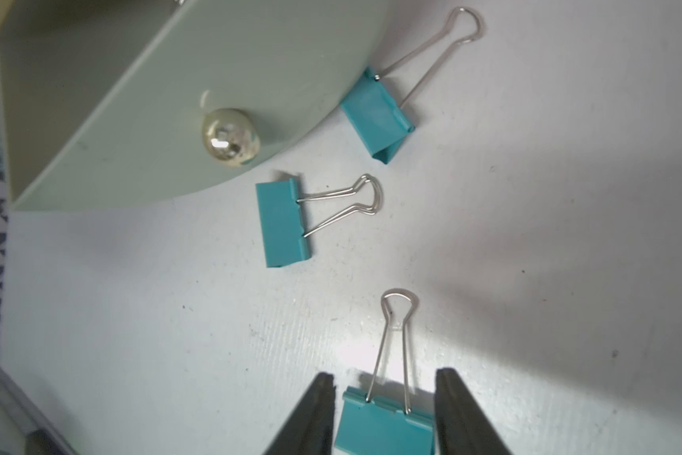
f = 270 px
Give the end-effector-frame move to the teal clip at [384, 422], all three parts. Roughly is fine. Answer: Right by 1 cm / down by 6 cm / forward by 2 cm.
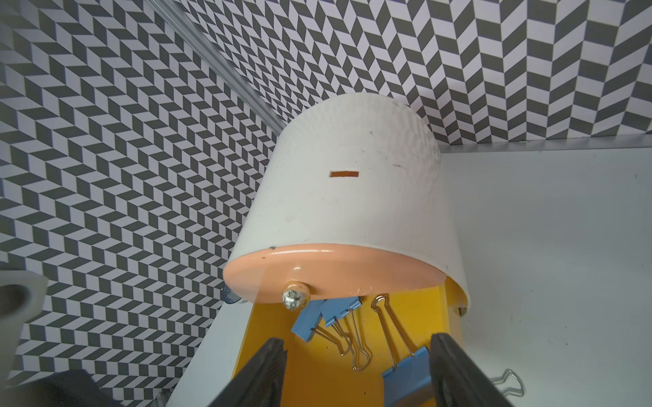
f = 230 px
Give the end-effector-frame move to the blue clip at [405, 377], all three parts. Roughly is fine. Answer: Right by 5 cm / down by 11 cm / forward by 5 cm.
